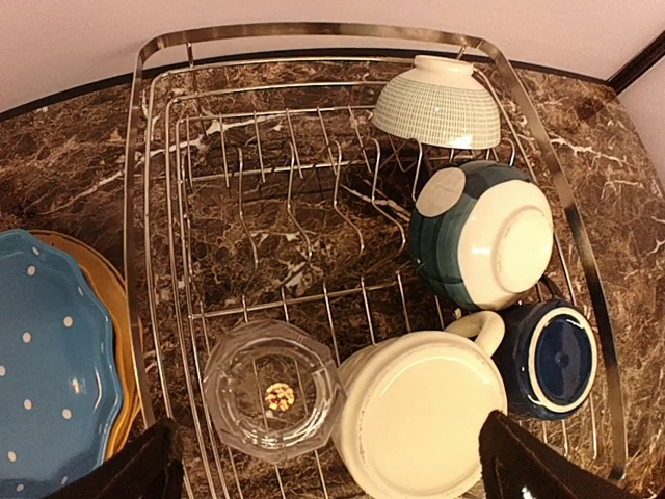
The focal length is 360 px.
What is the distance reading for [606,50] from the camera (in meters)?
0.447

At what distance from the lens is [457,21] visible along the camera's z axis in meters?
0.379

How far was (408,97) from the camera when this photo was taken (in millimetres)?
241

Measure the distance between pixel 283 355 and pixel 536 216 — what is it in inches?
6.97

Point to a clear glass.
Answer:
[272,389]

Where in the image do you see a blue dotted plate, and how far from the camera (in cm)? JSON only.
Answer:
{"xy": [48, 365], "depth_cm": 18.4}

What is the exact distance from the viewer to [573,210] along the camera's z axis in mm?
229

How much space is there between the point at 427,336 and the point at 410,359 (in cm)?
1.6

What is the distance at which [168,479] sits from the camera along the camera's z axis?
3.15 inches

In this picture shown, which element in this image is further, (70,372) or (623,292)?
(623,292)

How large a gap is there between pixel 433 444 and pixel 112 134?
0.367m

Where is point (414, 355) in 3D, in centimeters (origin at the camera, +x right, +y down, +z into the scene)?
(4.6, 5.3, 17.3)

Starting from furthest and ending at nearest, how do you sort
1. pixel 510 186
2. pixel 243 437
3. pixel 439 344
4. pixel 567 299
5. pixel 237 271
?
pixel 567 299 → pixel 237 271 → pixel 510 186 → pixel 439 344 → pixel 243 437

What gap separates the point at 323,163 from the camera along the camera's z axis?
324mm

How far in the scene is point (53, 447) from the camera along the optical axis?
0.167 metres

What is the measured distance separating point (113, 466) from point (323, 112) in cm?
34.2

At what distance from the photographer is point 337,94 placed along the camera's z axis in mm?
353

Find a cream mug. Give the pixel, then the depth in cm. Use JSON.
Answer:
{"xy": [420, 412], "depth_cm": 16.5}

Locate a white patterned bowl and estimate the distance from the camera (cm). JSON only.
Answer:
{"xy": [436, 103], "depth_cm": 23.2}

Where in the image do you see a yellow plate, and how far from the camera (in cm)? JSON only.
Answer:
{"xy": [117, 312], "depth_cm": 21.7}

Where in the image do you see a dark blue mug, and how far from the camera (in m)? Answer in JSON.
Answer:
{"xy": [551, 359], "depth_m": 0.187}

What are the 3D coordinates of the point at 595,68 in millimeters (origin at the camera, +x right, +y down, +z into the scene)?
(544, -364, 501)

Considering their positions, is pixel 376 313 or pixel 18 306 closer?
pixel 18 306
